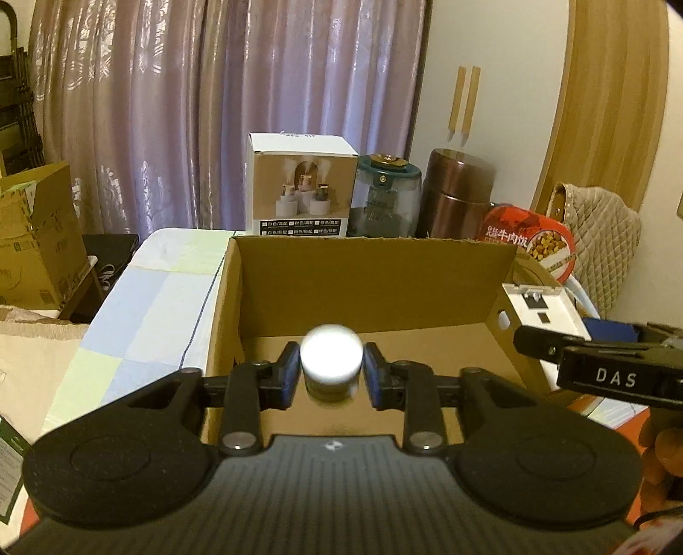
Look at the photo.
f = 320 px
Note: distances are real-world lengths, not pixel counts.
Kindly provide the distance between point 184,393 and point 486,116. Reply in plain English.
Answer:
Just about 90.5 cm.
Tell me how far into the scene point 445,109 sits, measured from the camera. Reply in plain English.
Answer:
About 93.9 cm.
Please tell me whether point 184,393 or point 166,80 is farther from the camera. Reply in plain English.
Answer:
Point 166,80 is further away.
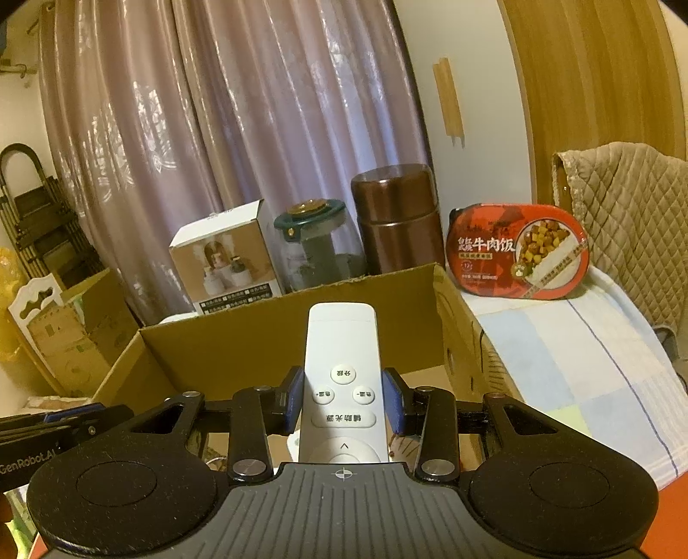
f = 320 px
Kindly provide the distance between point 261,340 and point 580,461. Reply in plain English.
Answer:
Just about 30.2 cm.
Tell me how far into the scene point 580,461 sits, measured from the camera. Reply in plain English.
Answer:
About 4.9 cm.
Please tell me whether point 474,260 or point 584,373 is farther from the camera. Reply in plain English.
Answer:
Point 474,260 is further away.
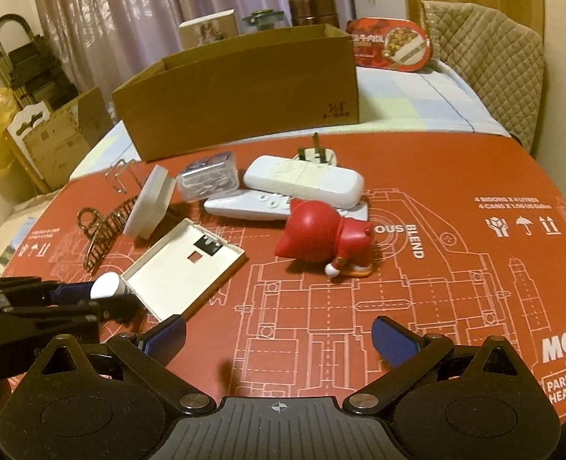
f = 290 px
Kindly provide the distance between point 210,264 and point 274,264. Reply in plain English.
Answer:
Just about 5.5 cm.
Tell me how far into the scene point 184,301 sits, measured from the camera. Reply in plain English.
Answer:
About 21.3 cm.
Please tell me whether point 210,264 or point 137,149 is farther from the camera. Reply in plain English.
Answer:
Point 137,149 is further away.
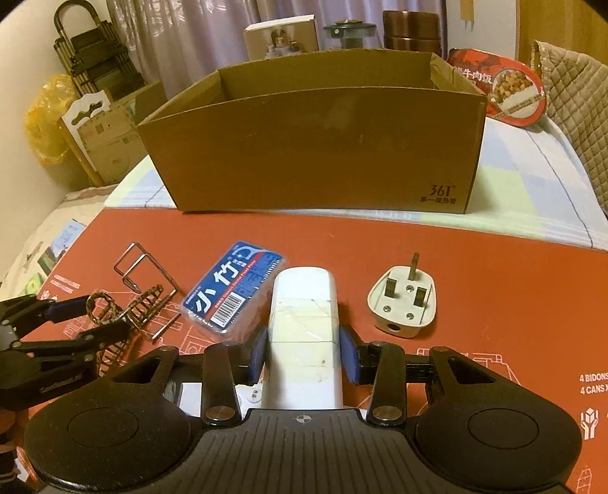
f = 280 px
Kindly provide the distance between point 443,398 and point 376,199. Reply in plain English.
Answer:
Just about 23.2 cm.
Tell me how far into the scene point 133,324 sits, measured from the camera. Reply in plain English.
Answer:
About 22.4 cm.
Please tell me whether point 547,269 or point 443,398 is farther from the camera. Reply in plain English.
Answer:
Point 547,269 is further away.
